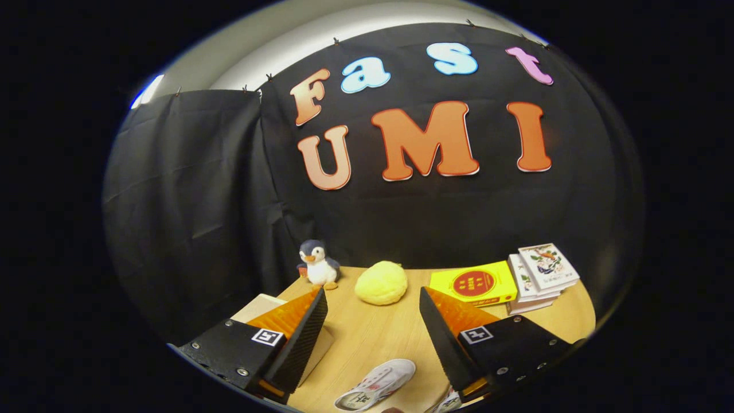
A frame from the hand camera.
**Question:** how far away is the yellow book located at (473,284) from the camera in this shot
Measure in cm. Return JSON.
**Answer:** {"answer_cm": 43.8}

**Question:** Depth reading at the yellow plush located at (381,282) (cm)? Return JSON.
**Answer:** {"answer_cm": 50.5}

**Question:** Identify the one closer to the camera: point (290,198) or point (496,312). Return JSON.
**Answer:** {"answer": "point (496,312)"}

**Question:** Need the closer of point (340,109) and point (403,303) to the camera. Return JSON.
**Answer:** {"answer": "point (403,303)"}

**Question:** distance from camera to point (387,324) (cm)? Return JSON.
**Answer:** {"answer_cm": 42.6}

